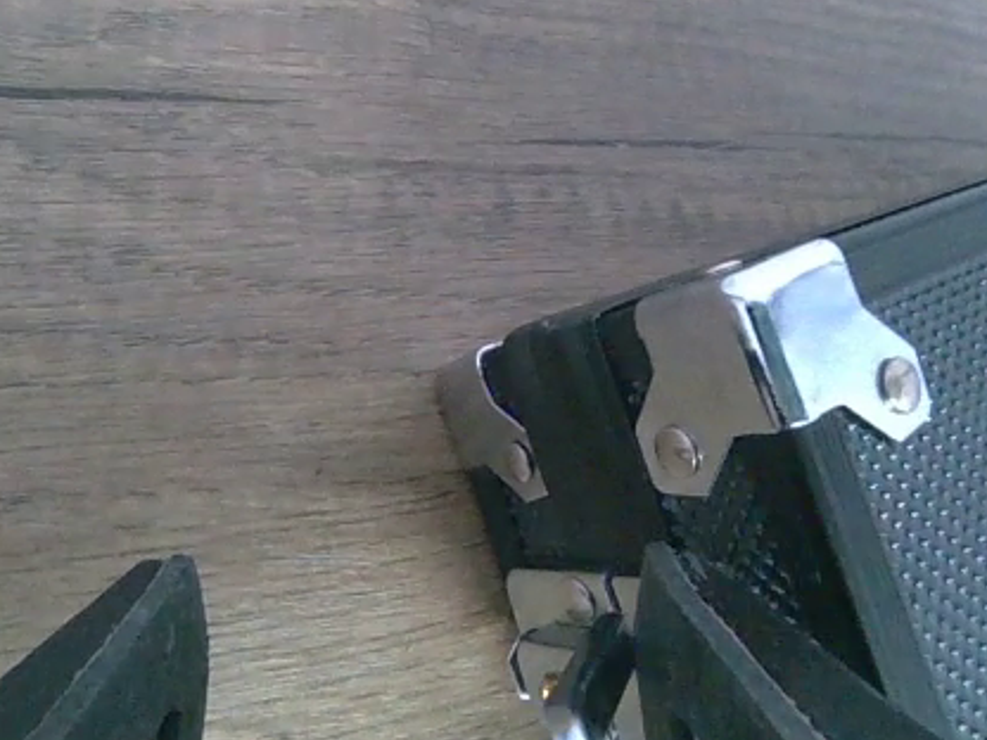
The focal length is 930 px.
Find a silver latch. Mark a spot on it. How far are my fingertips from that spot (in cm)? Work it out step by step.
Where the fingertips would meet: at (421, 609), depth: about 9.5 cm
Silver latch: at (772, 345), depth: about 9.0 cm
Forward = object depth - fingertip depth = 9.0 - 9.5 = -0.5 cm
Right of the fingertips: about 3.4 cm
Down from the fingertips: about -2.8 cm
Total distance = sqrt(forward^2 + right^2 + down^2) = sqrt((-0.5)^2 + 3.4^2 + (-2.8)^2) = 4.4 cm
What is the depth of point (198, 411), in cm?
12.5
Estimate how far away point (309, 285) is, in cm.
13.8
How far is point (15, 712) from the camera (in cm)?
6.2
